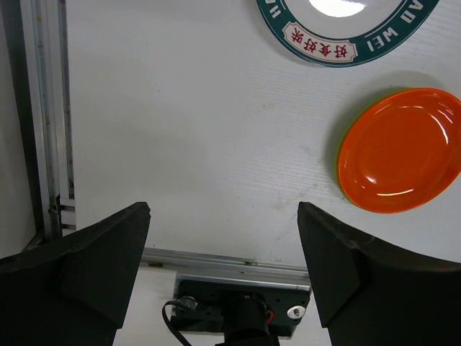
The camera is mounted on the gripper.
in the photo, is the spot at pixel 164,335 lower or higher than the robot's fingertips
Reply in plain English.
The spot at pixel 164,335 is lower in the photo.
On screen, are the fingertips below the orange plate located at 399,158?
Yes.
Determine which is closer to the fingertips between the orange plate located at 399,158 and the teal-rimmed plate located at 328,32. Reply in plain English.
Comparing the orange plate located at 399,158 with the teal-rimmed plate located at 328,32, the fingertips are nearer to the teal-rimmed plate.
